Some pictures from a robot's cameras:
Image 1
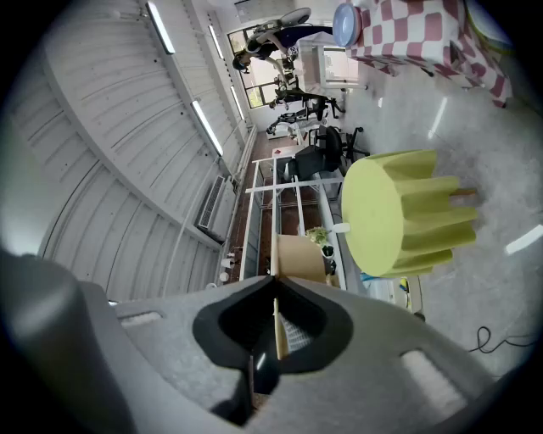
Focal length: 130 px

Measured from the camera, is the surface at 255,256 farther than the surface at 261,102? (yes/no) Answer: No
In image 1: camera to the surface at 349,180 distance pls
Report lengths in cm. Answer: 76cm
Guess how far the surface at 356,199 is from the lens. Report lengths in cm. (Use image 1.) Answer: 69cm
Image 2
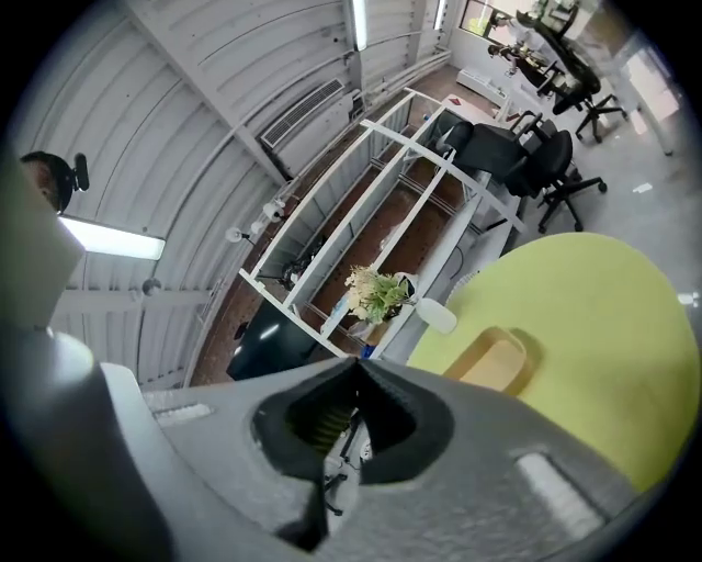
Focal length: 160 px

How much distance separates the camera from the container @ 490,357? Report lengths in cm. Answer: 26cm
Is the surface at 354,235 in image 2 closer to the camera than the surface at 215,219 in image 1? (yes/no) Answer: Yes
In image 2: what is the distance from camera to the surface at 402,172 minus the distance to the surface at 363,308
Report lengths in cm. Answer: 158cm
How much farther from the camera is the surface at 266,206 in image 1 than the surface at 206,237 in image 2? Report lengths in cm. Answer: 128cm
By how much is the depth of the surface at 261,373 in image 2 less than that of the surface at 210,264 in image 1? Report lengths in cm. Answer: 97cm
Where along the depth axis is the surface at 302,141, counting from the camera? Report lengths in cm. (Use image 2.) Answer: 174cm
